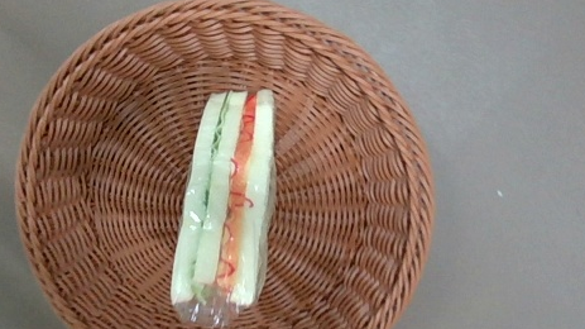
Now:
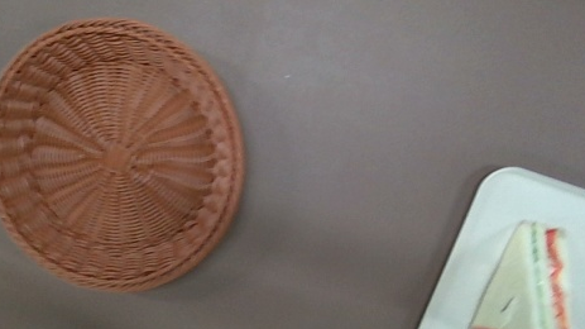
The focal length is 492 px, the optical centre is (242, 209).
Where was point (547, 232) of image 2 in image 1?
out of view
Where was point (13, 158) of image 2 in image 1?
[69, 149]
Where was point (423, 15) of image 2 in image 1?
out of view
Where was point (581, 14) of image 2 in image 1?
out of view
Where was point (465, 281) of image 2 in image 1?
out of view
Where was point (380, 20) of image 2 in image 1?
out of view
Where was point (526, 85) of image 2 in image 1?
out of view
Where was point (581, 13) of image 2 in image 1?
out of view
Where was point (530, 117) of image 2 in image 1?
out of view
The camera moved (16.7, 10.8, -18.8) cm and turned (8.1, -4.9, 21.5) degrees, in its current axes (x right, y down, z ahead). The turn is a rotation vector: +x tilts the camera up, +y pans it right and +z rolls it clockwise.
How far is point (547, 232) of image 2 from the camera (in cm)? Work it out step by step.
Same point in image 1: out of view, so can't triangulate
Depth by eye ≈ 54.7 cm
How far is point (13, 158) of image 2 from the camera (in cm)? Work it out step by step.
Same point in image 1: (69, 149)
Lens distortion: small
Without the rotation = (69, 149) rotated by (-8.1, 4.9, -21.5) degrees = (117, 276)
Disparity in y = 276 - 158 = 118 px
Pixels from centre = 276 - 209 = 67 px
Depth = (focal length · move down - pixels from centre · move ahead) / disparity = (492 · 10.8 - 67 · (-18.8)) / 118 = (5313.6 - (-1259.6)) / 118 = 6573.2 / 118 = 55.7 cm
